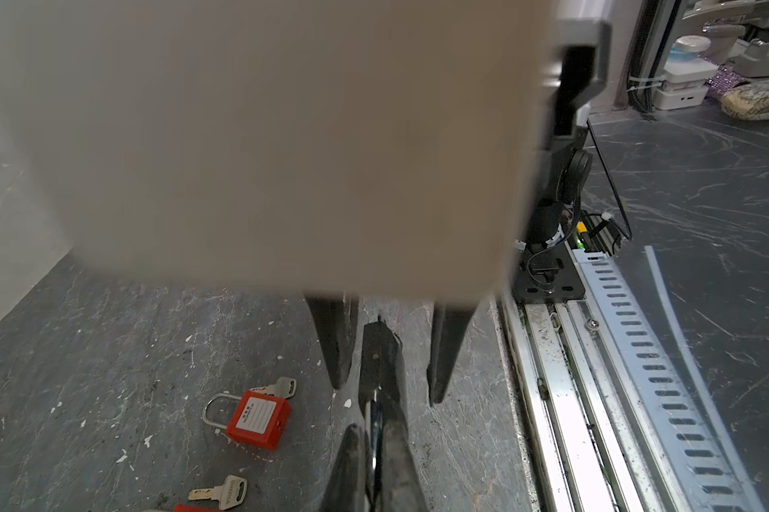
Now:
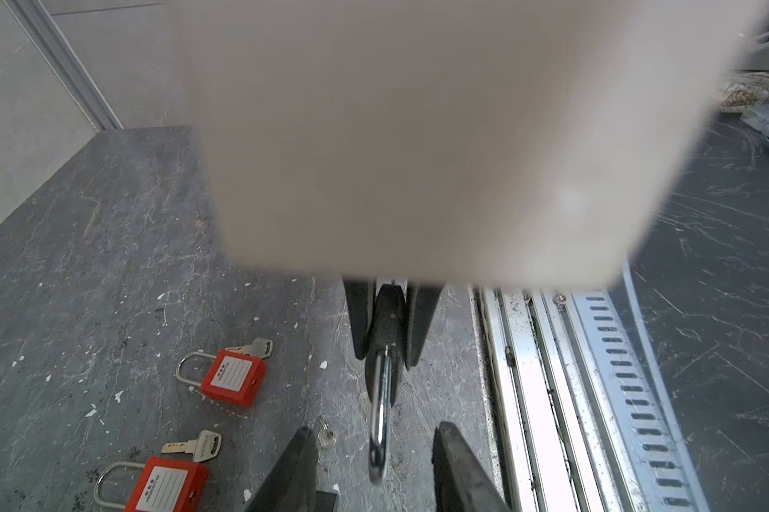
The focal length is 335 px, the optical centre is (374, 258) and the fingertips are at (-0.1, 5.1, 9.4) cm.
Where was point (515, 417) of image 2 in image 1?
[553, 456]
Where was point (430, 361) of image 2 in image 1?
[458, 396]
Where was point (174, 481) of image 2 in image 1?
out of view
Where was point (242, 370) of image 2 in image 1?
[266, 411]
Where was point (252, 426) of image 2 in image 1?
[278, 471]
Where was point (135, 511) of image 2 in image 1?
out of view
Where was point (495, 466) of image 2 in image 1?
[536, 511]
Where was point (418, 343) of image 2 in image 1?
[443, 378]
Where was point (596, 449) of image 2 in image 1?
[649, 492]
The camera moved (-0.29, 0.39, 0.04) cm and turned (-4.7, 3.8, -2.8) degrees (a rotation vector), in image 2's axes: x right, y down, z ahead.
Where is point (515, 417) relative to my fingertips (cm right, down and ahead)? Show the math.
Same point in image 1: (553, 456)
Lens distortion: small
With the camera's turn undone = (553, 456) rotated by (4.7, -3.8, 2.8) degrees = (510, 423)
Disparity in y = 423 − 417 = 6 px, too small to triangulate
Depth by eye ≈ 28.6 cm
Right of the camera ≈ 12.1 cm
Down from the camera ≈ 12.7 cm
From the fingertips = (right, down, depth) − fingertips = (12.1, 12.7, 28.6) − (-0.1, 5.1, 9.4) = (12.2, 7.6, 19.2) cm
Between the fingers? no
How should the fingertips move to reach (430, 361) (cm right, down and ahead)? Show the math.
Same point in image 1: (458, 396)
Lens distortion: small
With the camera's turn undone = (458, 396) rotated by (4.7, -3.8, 2.8) degrees = (427, 366)
Disparity in y = 366 − 361 = 5 px, too small to triangulate
Depth by eye ≈ 32.1 cm
Right of the camera ≈ 5.4 cm
Down from the camera ≈ 9.2 cm
From the fingertips = (right, down, depth) − fingertips = (5.4, 9.2, 32.1) − (-0.1, 5.1, 9.4) = (5.5, 4.1, 22.7) cm
Between the fingers? no
